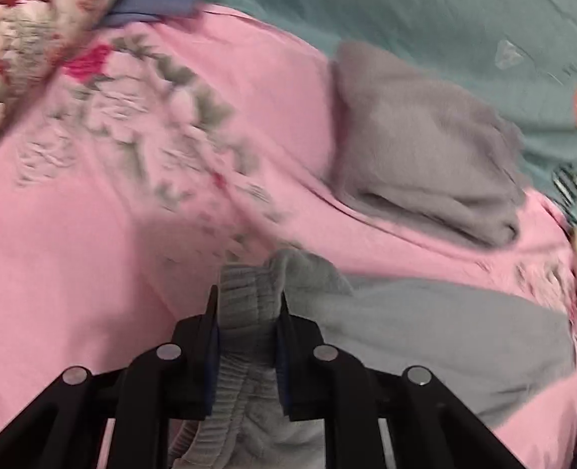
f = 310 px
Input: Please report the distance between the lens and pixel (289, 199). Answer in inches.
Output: 9.6 in.
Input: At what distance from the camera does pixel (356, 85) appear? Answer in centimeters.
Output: 25.0 cm.
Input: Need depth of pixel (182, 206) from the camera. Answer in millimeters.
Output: 207 mm.
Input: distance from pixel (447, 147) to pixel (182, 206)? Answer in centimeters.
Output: 22.8 cm.
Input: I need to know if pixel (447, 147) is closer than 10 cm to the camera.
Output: No.
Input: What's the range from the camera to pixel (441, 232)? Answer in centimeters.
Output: 27.9 cm.
